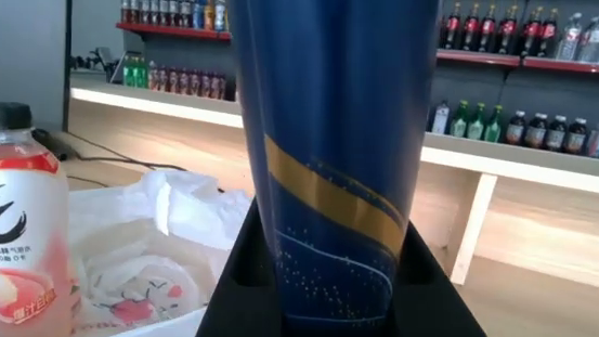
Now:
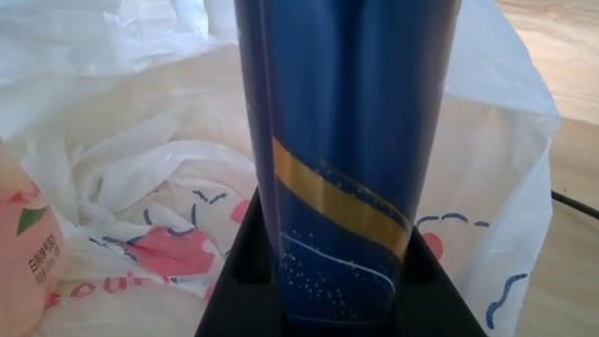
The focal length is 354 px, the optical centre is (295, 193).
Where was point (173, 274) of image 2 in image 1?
[130, 317]
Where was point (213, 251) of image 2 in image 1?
[153, 309]
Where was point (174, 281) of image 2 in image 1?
[130, 320]
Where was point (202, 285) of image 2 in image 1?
[142, 322]
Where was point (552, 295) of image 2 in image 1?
hidden
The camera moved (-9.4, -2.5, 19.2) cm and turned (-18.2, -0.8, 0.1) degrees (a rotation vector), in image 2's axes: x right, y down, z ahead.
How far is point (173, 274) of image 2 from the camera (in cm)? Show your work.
Same point in image 1: (130, 317)
Lens distortion: small
Corrected for the turn = (130, 317) rotated by (18.2, 0.8, -0.1) degrees = (145, 200)
Shift in y = 200 − 274 = -74 px
Pixels from centre = 200 − 193 = 7 px
Depth = (focal length × move down − pixels from centre × move ahead) / shift = (354 × (-2.5) − 7 × 19.2) / (-74) = (-885 − 134.4) / (-74) = -1019.4 / (-74) = 13.8 cm
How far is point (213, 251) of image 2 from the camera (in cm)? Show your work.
Same point in image 1: (153, 309)
Lens distortion: small
Corrected for the turn = (153, 309) rotated by (18.2, 0.8, -0.1) degrees = (166, 193)
Shift in y = 193 − 251 = -58 px
Pixels from centre = 193 − 193 = 0 px
Depth = (focal length × move down − pixels from centre × move ahead) / shift = (354 × (-2.5) − 0 × 19.2) / (-58) = (-885 − 0) / (-58) = -885 / (-58) = 15.3 cm
